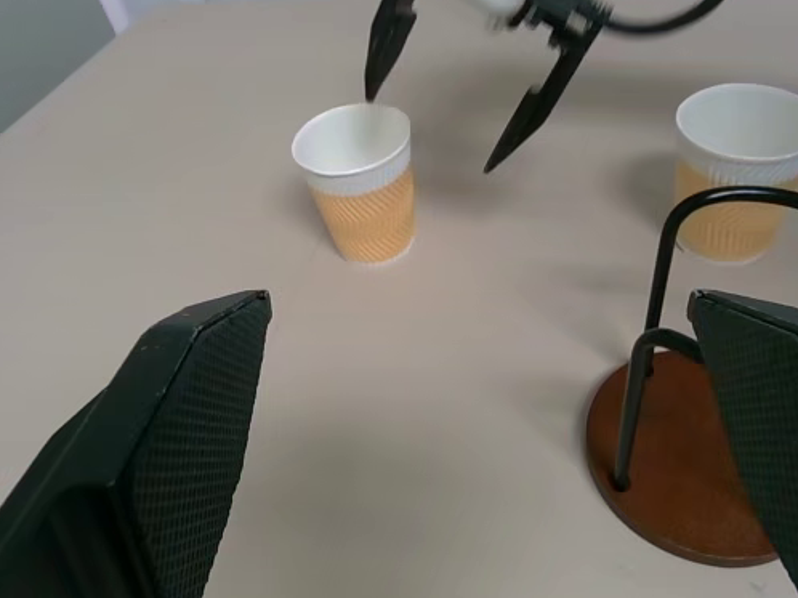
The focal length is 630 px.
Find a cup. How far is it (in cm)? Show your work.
Pixel: (351, 149)
Opposite edges: (348, 106), (360, 262)
Span in the image = √((360 - 348)² + (262 - 106)²) = 156 px
Real span ≈ 10.0 cm
Depth = focal length × real span / span in the image = 630 × 10.0 / 156 = 40.4 cm
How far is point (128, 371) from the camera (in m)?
0.071
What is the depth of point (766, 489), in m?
0.081
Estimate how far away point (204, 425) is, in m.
0.076
